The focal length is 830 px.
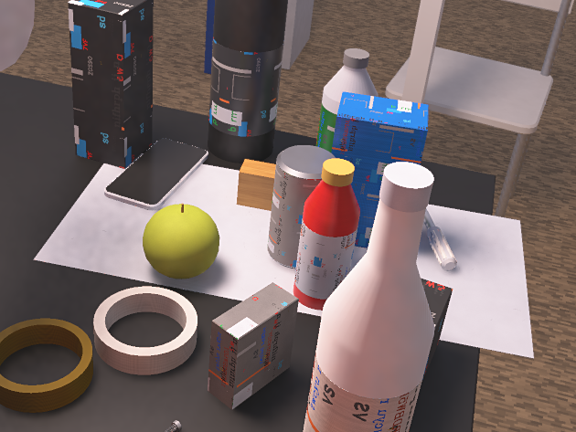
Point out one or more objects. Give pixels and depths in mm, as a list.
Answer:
- box (251,344): 702 mm
- bottle (326,235): 797 mm

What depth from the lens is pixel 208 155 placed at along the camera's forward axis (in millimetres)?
1083

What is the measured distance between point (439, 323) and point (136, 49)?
1.588 feet

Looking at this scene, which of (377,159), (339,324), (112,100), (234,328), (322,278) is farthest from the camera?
(112,100)

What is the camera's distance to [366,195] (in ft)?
2.98

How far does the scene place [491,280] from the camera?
920 mm

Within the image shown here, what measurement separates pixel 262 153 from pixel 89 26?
0.28 metres

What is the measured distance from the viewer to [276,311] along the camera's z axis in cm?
71.3

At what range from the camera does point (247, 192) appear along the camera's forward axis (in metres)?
0.98

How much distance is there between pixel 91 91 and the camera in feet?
3.25

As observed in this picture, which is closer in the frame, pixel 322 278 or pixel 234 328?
pixel 234 328

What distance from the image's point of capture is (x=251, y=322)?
0.70m

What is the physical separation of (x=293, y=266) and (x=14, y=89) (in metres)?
0.55

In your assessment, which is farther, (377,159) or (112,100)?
(112,100)

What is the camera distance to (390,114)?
875 mm

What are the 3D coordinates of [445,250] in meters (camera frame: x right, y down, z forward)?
(0.175, 0.039, 0.928)

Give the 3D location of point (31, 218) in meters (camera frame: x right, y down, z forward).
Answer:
(-0.290, 0.003, 0.930)

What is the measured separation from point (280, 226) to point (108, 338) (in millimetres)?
223
